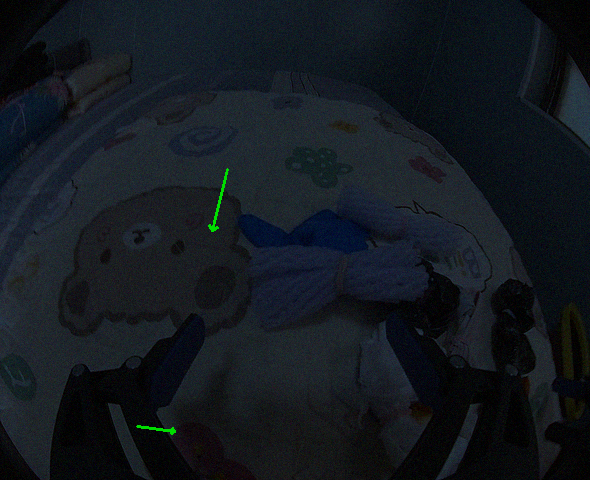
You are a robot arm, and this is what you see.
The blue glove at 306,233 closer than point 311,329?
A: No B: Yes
A: No
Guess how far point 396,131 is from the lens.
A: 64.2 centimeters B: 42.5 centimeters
B: 42.5 centimeters
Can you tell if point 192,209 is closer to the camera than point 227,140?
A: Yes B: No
A: Yes
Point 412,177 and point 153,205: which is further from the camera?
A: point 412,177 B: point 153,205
A: point 412,177
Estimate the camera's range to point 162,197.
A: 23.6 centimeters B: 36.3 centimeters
A: 23.6 centimeters
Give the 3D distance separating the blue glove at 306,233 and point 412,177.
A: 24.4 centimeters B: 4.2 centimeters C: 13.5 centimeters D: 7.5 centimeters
A: 24.4 centimeters
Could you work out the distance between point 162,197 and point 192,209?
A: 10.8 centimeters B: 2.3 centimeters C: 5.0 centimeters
C: 5.0 centimeters
